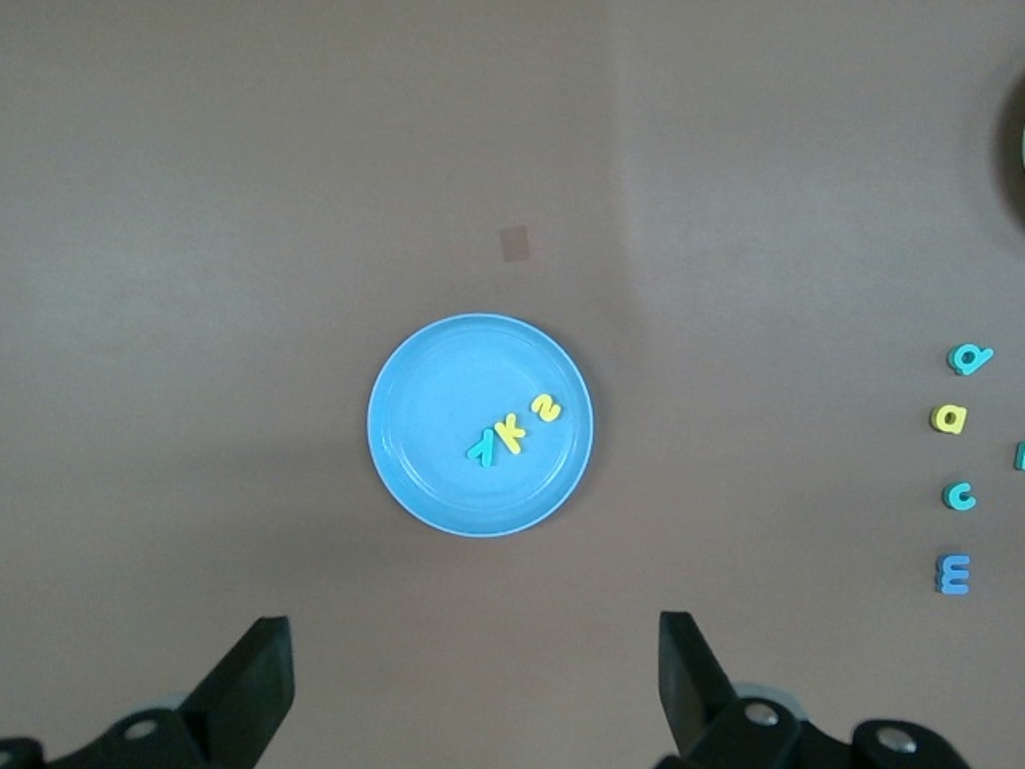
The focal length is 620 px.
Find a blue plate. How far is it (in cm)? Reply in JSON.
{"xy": [468, 372], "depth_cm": 55.7}
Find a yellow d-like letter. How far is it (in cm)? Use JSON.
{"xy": [948, 417], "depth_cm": 55.2}
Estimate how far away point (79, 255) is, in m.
0.561
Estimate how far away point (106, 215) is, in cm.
55.7
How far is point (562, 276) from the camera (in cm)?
55.2
